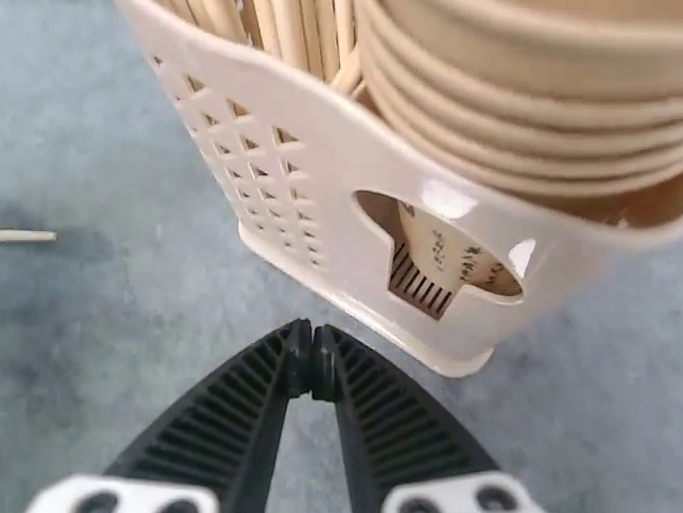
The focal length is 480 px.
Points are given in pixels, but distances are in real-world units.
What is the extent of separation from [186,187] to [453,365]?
0.173m

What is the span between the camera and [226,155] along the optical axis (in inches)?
6.60

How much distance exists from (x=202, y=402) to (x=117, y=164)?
0.229 metres

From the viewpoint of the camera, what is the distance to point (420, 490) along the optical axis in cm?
7.6

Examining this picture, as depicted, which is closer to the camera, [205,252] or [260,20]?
[260,20]

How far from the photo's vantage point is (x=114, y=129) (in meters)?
0.295

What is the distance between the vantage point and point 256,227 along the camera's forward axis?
0.754 ft

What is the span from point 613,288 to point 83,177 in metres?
0.294

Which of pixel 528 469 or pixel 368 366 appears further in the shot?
pixel 528 469

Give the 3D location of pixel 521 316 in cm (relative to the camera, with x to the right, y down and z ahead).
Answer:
(5.3, 1.8, 14.1)

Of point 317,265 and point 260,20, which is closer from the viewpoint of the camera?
point 260,20

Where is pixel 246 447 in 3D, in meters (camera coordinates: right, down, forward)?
(-0.017, 0.035, 0.088)

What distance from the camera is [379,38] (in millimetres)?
82

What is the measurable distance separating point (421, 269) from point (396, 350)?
7.6 cm

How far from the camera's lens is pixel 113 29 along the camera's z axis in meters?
0.331

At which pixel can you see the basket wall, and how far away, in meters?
(321, 182), 0.138 meters

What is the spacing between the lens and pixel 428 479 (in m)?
0.082

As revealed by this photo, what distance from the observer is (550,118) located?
2.87 inches
